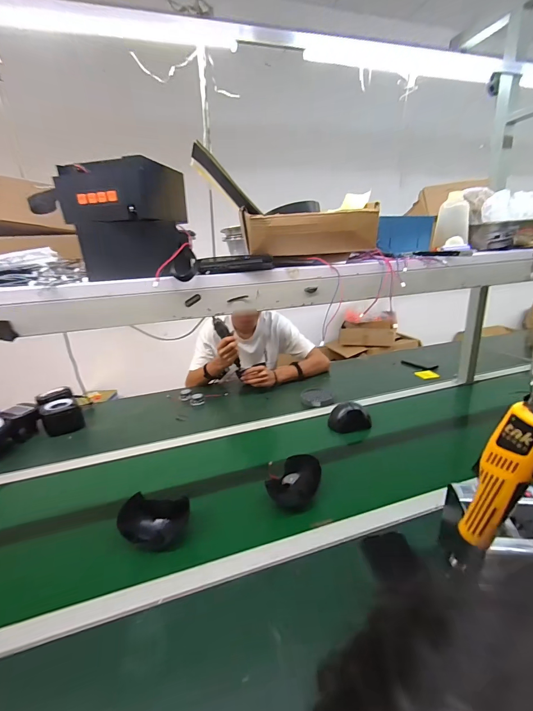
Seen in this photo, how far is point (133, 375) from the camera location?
2513 millimetres

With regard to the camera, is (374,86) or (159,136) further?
(374,86)

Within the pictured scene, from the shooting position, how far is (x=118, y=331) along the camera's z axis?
7.910 feet

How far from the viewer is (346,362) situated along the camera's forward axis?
5.249 ft

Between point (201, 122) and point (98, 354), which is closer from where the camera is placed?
point (201, 122)

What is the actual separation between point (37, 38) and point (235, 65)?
0.51 meters

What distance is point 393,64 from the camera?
1.04 m

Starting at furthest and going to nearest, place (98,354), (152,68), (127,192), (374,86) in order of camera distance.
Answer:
1. (98,354)
2. (374,86)
3. (152,68)
4. (127,192)

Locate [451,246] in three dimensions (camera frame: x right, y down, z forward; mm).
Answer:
(351, -205, 608)

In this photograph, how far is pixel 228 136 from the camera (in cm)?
111.8

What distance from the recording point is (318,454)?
3.279 ft

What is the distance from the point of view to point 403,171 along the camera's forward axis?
1224 millimetres

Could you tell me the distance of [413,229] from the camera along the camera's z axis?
650 mm

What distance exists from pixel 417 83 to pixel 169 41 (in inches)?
31.30

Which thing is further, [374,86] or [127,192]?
[374,86]

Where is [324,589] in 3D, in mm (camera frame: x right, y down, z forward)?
(96, 390, 530)

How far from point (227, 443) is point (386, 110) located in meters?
1.37

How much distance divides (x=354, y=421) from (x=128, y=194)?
2.656 ft

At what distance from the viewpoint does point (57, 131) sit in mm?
867

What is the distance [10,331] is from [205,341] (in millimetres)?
1058

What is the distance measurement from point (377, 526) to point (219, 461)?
0.83m

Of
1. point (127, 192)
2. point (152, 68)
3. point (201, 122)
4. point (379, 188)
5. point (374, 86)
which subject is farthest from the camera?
point (379, 188)

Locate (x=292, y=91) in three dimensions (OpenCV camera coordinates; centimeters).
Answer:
(8.8, -87.0, 107.6)
